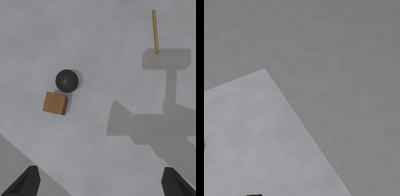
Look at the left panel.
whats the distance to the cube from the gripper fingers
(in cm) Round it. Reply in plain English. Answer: It measures 22 cm.
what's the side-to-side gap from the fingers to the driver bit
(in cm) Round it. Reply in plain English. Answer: Roughly 10 cm to the right for the driver bit.
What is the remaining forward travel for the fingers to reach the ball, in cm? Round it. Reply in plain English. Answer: It's 22 cm.
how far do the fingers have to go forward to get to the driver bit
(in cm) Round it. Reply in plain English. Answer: It's 30 cm.
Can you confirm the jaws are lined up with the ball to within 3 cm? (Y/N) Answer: N
